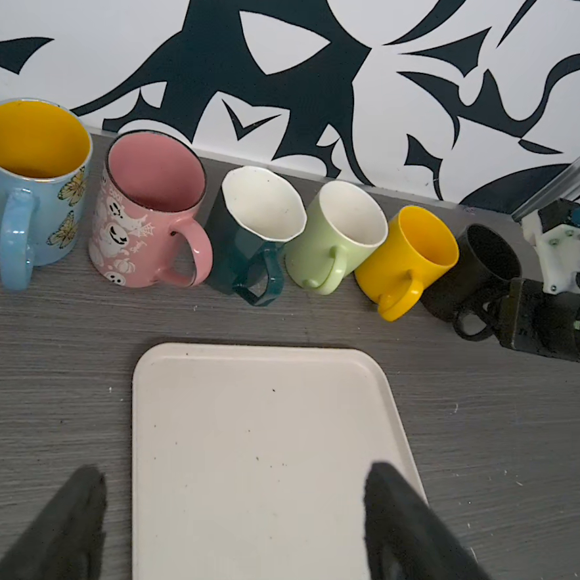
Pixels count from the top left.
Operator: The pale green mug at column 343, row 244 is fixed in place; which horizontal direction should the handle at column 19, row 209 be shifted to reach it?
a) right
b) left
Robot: a
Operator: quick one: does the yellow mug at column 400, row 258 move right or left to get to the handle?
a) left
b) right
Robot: a
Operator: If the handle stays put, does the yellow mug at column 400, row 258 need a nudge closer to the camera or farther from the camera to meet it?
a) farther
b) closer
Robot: b
